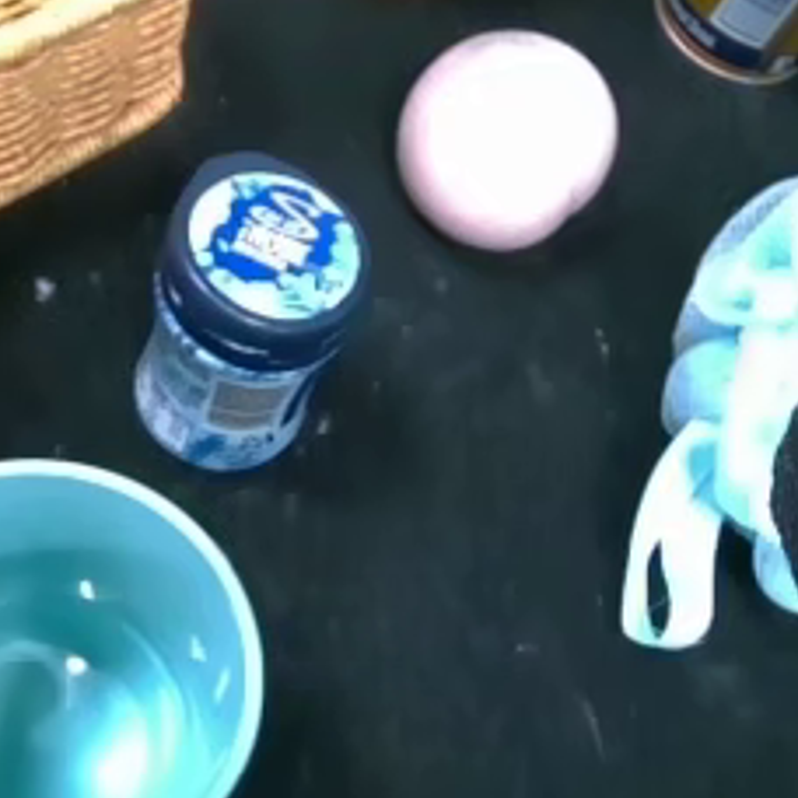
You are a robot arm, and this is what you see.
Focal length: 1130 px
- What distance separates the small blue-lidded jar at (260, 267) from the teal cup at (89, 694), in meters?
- 0.114 meters.
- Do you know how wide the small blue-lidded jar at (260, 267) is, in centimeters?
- 4.5 centimeters.
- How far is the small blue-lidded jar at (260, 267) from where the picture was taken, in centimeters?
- 25.6 centimeters.
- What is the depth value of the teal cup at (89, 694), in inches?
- 11.2 inches.
